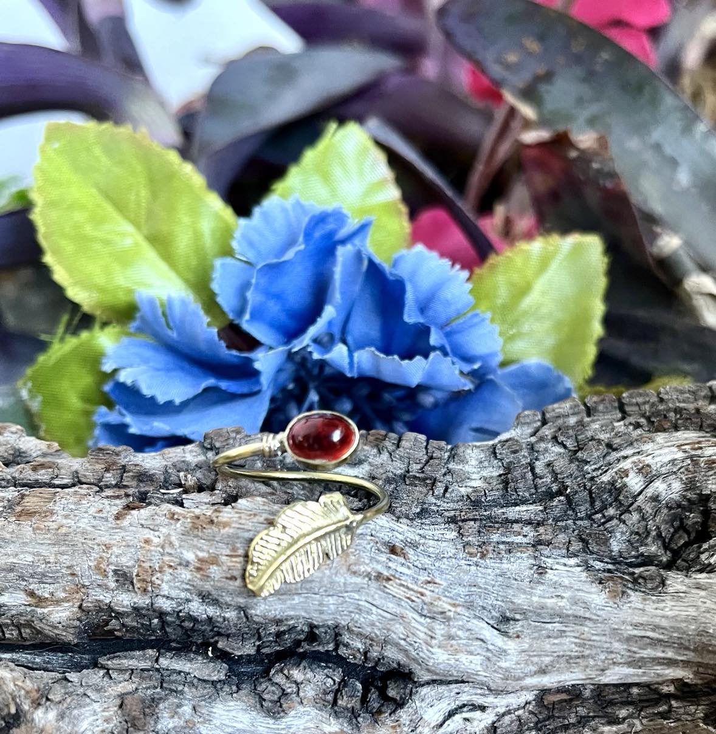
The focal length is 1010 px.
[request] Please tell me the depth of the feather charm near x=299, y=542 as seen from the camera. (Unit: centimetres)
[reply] 11.4 centimetres
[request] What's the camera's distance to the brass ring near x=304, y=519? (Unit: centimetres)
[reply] 11.6 centimetres
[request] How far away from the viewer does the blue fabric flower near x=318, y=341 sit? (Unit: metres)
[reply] 0.134 metres
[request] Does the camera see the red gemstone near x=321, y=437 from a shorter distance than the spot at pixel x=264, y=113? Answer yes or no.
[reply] yes
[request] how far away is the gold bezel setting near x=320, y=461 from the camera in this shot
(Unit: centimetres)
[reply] 12.3 centimetres
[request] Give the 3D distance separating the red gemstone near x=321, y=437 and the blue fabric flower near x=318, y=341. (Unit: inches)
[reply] 0.6 inches
